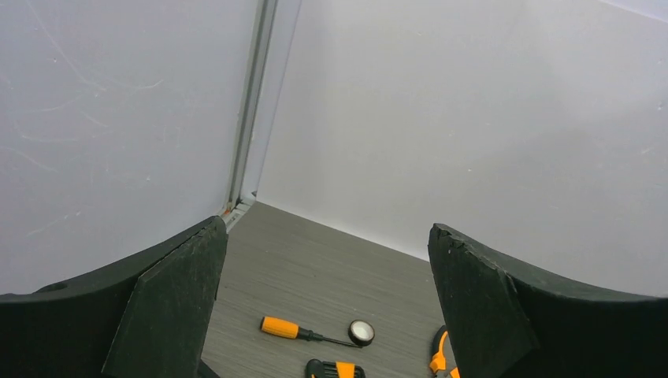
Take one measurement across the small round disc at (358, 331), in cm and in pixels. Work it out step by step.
True size ≈ 4.2 cm
Opposite edges: (349, 327), (373, 339)
Apparent size = √((373 − 349)² + (339 − 327)²) = 27 px
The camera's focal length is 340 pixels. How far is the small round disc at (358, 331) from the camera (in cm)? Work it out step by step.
Distance = focal length × true size / apparent size = 340 × 4.2 / 27 = 52.9 cm
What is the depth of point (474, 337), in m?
0.10
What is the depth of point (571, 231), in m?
0.73
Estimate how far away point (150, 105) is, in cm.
43.1
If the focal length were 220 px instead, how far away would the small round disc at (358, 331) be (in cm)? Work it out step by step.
Distance = focal length × true size / apparent size = 220 × 4.2 / 27 = 34.2 cm
